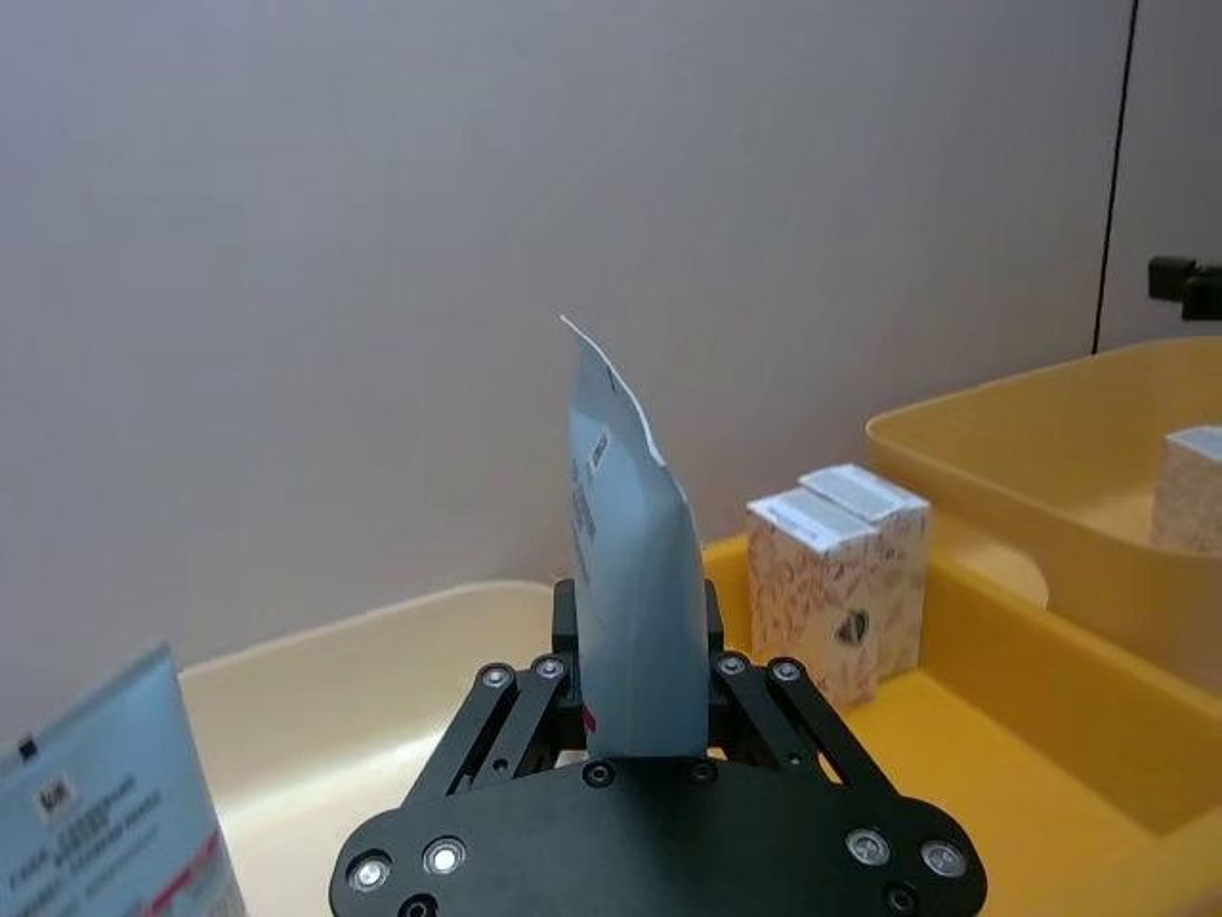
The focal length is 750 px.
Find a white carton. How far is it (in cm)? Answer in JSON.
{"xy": [860, 491], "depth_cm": 38.4}
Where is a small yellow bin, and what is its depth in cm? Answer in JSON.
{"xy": [1045, 457], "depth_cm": 50.5}
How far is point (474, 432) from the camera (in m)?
0.369
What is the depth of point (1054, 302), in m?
0.487
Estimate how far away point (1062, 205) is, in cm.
46.2
